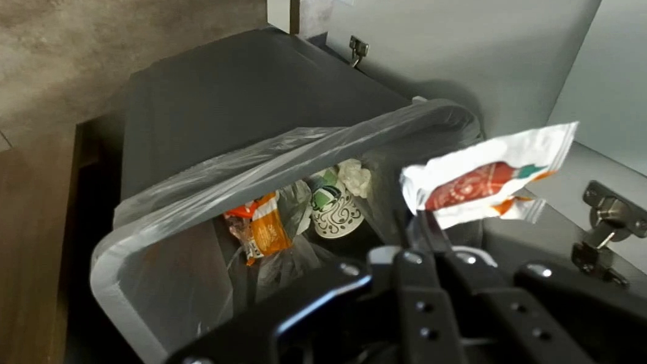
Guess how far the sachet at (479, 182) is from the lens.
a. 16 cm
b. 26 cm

a

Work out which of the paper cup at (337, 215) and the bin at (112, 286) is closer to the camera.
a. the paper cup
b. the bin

b

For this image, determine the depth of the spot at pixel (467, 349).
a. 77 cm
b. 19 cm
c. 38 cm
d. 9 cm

d

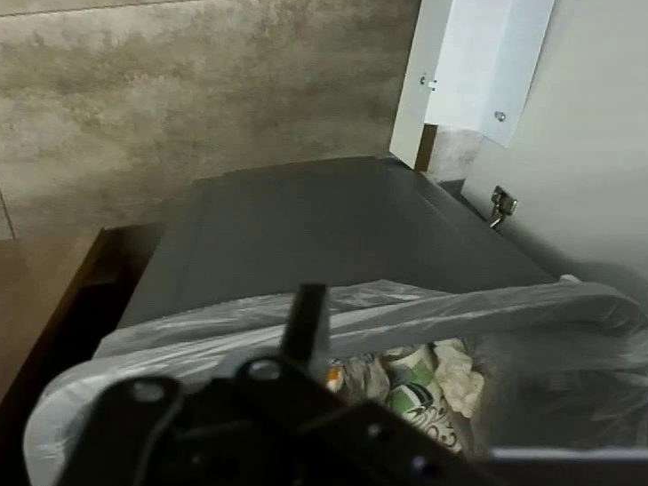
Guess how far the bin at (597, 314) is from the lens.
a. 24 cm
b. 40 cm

b

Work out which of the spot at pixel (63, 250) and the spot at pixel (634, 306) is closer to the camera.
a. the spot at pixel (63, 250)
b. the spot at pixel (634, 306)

b

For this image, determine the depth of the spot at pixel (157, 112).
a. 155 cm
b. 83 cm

b

